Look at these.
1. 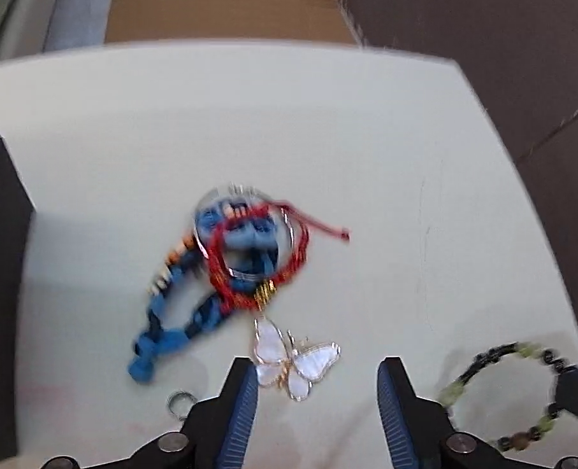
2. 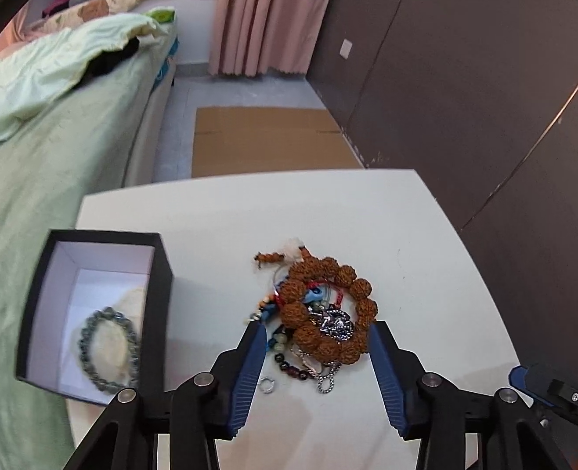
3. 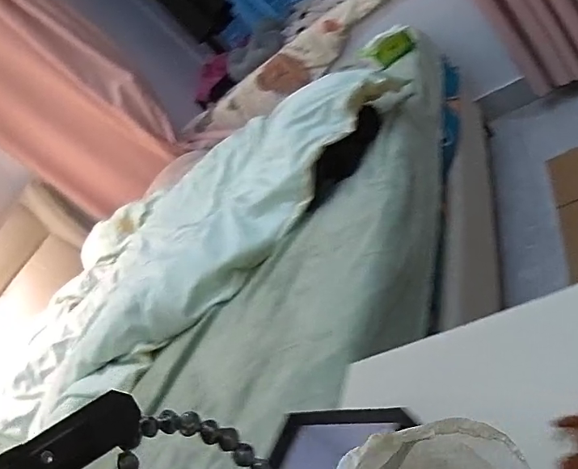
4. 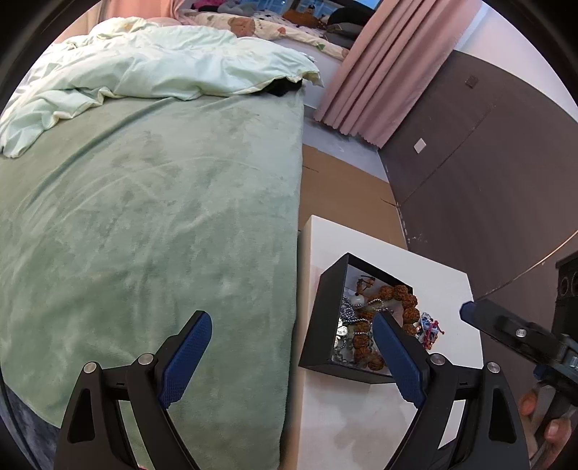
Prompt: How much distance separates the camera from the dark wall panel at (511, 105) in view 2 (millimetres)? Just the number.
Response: 428

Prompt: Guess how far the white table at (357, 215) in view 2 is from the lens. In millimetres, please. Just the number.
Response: 290

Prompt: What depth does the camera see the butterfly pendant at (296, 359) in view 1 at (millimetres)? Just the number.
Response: 171

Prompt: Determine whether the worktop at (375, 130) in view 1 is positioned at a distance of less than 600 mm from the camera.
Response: yes

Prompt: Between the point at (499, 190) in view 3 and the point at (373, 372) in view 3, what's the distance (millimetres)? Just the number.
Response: 1100

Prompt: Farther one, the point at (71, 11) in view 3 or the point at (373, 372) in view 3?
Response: point at (71, 11) in view 3

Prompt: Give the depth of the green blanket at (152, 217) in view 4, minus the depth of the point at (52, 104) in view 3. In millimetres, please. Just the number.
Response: -1858

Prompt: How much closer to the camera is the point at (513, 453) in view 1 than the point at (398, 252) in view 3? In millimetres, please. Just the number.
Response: 438

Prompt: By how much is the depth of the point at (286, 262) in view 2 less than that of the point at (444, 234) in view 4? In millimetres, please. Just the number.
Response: 643

